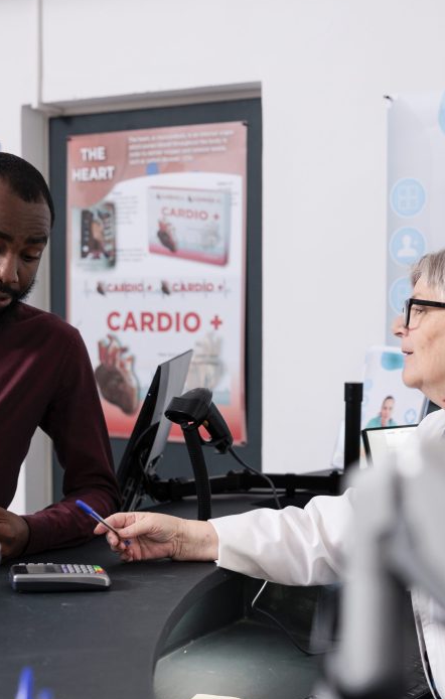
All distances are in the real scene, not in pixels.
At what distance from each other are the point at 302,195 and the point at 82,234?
1.07 metres

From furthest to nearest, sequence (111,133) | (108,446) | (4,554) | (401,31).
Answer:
(111,133), (401,31), (108,446), (4,554)

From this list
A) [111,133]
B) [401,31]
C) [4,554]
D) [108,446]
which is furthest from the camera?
[111,133]

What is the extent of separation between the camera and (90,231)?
177 inches

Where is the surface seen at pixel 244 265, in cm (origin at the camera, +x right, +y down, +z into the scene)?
(9, -34, 420)

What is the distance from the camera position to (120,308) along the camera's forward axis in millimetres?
4401

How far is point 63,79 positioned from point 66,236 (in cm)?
66

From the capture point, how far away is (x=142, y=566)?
193 cm

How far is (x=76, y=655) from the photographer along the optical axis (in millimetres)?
1384

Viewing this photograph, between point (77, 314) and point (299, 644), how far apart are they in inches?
99.5

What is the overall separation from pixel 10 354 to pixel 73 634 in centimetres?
75

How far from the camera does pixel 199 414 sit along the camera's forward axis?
219cm

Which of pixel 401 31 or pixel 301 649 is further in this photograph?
pixel 401 31

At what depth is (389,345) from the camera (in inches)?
144

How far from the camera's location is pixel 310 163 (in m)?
3.94

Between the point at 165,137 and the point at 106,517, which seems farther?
the point at 165,137

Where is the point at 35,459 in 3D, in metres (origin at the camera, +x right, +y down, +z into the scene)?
(-0.83, 0.49, 4.51)

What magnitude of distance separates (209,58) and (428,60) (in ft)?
2.83

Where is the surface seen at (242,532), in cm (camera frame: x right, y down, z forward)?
(4, 35, 197)

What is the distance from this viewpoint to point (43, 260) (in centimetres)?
454

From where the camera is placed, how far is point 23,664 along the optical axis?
1.33 metres

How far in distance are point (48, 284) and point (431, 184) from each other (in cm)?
177
